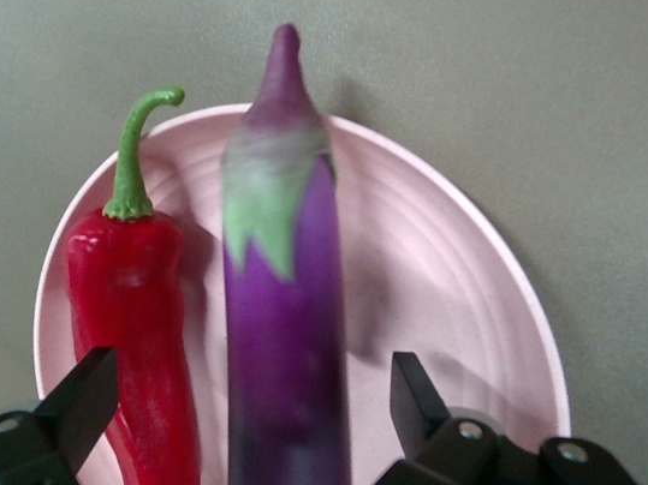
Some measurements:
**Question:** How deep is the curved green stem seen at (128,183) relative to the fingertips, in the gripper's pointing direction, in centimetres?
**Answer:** 0.8cm

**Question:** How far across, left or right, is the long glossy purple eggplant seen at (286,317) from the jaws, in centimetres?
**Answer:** 1.1cm to the right

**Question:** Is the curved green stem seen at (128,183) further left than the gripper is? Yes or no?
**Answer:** yes

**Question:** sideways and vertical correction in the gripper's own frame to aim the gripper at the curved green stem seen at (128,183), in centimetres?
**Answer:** 4.5cm to the left, 6.9cm up

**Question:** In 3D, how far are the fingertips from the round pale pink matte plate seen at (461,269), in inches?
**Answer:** 3.1in

